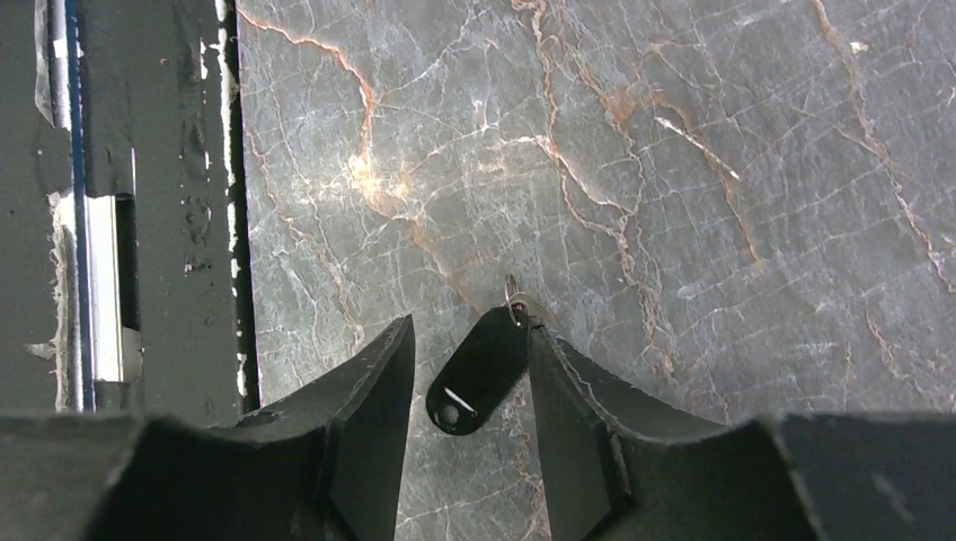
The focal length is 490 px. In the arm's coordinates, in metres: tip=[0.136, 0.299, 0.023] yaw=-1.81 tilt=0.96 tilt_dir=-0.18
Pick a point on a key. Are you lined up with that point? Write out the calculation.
Key: pixel (483, 371)
Where the gripper would land, going straight down: (474, 325)
Error right in the picture ≈ 0.003 m
Error up in the picture ≈ -0.016 m
Picture right, in the arm's axes = (cos(yaw), sin(yaw)) = (cos(-1.81), sin(-1.81)) = (-0.237, -0.972)
Picture up, in the arm's axes = (-sin(yaw), cos(yaw)) = (0.972, -0.237)
Move = error right × picture right + error up × picture up = 0.003 × (-0.237, -0.972) + (-0.016) × (0.972, -0.237) = (-0.016, 0.001) m
Target = tip + move = (0.136, 0.299) + (-0.016, 0.001) = (0.120, 0.300) m
Length of the move = √((-0.016)² + 0.001²) = 0.016 m
Lined up (within 0.02 m)? 0.016 < 0.02, so yes
